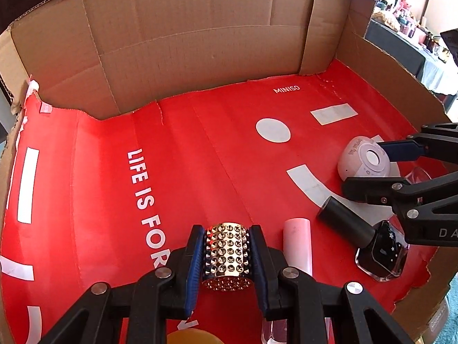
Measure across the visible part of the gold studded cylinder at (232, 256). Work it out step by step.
Physical span: about 2.1 cm
Edges: (204, 256), (249, 256)
Span in the image = 249 - 204 = 45 px
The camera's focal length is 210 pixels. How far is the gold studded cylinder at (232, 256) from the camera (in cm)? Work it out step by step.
Distance from the camera = focal length * physical span / span in the image = 210 * 2.1 / 45 = 9.8 cm
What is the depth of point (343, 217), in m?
0.119
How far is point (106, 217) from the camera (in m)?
0.127
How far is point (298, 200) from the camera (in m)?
0.141
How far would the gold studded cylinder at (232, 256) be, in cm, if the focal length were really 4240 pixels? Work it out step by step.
Distance from the camera = focal length * physical span / span in the image = 4240 * 2.1 / 45 = 197.9 cm
